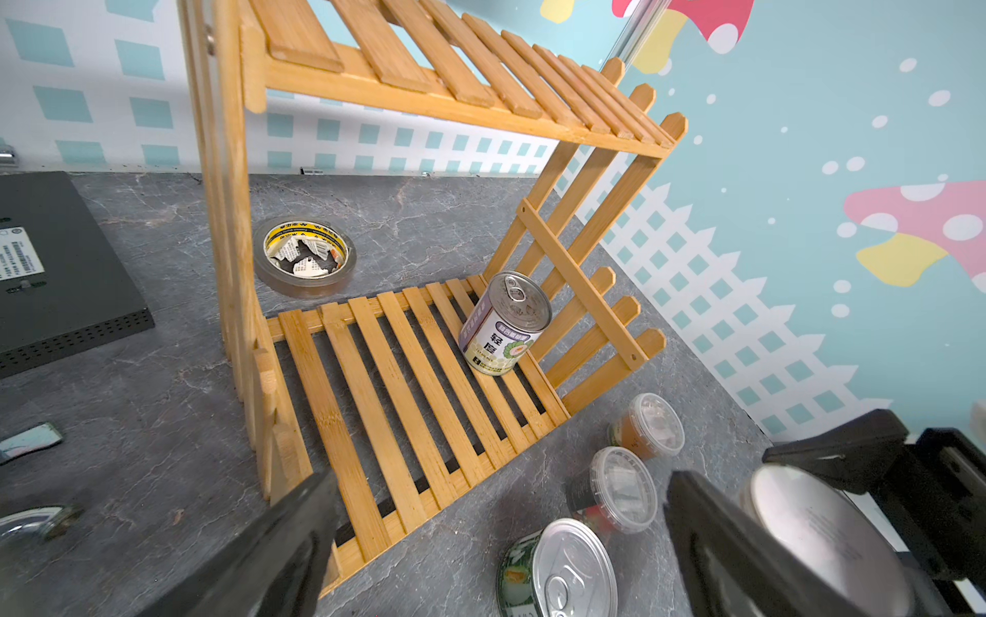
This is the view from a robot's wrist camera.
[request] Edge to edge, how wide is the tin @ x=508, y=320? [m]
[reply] approx. 0.067 metres
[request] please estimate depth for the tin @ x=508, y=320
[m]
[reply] approx. 0.333 metres
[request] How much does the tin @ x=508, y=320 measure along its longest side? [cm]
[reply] approx. 10.9 centimetres
